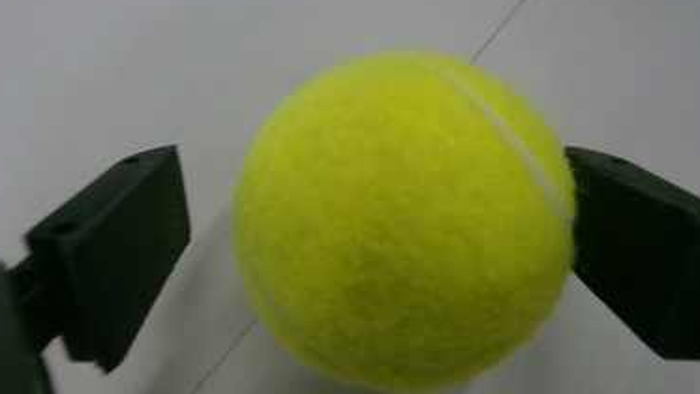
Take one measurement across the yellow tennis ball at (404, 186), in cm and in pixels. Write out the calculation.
Real span ≈ 5.4 cm
Opposite edges: (404, 53), (404, 391)
Apparent span = 391 - 53 = 338 px
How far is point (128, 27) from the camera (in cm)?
12.9
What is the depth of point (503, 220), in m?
0.057
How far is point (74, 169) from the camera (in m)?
0.115
